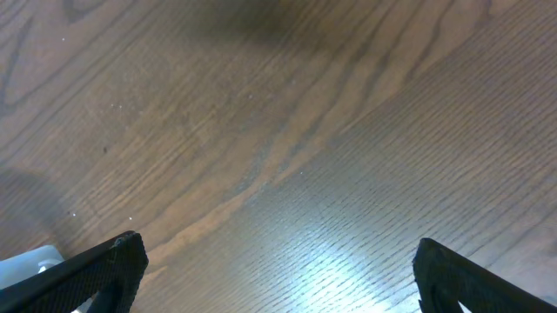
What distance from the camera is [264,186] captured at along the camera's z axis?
10.17 inches

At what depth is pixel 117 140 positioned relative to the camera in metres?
0.28

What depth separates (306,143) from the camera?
0.25 m

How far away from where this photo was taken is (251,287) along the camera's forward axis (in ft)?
0.89

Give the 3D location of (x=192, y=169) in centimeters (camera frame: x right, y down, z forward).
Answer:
(-7.9, 1.4, 26.9)

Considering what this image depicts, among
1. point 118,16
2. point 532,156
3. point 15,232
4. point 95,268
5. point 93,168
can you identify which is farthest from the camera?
point 15,232

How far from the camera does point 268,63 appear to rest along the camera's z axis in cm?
24.7

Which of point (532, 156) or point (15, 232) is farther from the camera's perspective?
point (15, 232)

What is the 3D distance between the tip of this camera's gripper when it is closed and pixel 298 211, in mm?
162

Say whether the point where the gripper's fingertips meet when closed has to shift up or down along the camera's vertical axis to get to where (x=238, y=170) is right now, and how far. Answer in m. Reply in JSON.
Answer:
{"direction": "up", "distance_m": 0.020}

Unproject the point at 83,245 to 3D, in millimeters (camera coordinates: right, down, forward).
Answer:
(-207, 97, 301)

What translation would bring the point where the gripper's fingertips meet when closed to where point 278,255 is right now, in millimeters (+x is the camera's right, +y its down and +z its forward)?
(2, 58, 168)

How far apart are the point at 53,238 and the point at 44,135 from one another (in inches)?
4.47

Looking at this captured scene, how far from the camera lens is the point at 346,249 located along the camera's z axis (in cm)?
25.0

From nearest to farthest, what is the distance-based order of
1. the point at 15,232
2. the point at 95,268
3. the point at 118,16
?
the point at 95,268, the point at 118,16, the point at 15,232

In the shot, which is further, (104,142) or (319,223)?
(104,142)

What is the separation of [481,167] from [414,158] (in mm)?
51

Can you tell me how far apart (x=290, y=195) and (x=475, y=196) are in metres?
0.15

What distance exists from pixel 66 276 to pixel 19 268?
1.003ft

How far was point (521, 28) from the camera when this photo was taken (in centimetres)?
21.0

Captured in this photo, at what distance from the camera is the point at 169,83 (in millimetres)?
265

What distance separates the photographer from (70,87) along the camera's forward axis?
0.28 meters

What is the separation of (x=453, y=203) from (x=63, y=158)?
37.7cm

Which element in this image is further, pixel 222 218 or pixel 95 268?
pixel 222 218

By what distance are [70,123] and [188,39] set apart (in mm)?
155

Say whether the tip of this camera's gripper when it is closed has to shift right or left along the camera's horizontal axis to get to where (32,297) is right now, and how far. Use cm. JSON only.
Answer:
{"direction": "left", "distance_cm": 5.1}

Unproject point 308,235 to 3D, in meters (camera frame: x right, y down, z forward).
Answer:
(0.029, 0.072, 0.255)
